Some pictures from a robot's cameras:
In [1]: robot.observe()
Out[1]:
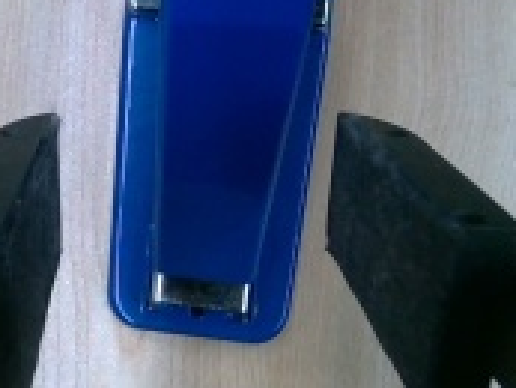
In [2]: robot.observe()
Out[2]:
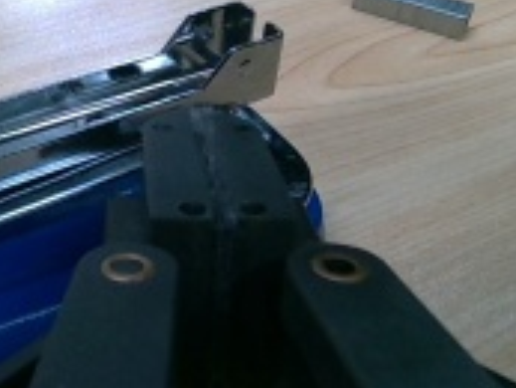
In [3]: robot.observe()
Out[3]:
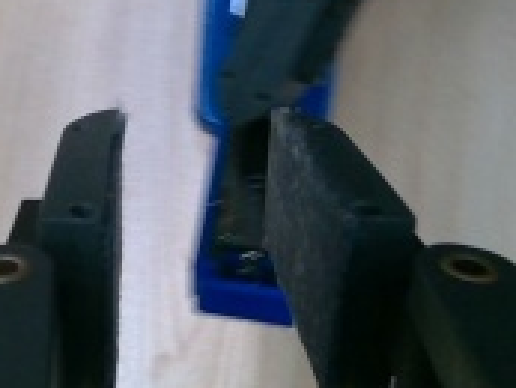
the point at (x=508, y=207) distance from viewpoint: 10in
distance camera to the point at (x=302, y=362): 9in
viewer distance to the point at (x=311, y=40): 6in
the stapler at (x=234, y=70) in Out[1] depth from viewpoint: 4in
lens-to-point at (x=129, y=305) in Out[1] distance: 7in
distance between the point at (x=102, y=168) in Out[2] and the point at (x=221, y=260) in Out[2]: 1in
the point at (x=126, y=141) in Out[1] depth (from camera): 7in
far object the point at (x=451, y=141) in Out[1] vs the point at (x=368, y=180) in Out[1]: the point at (x=451, y=141) in Out[1]
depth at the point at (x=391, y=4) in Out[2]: 9in
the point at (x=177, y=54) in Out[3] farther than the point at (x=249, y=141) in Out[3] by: 3in
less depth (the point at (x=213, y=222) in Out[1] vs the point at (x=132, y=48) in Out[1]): the point at (x=213, y=222) in Out[1]
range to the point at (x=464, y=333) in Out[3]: 3in
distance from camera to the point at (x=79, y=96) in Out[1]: 7in
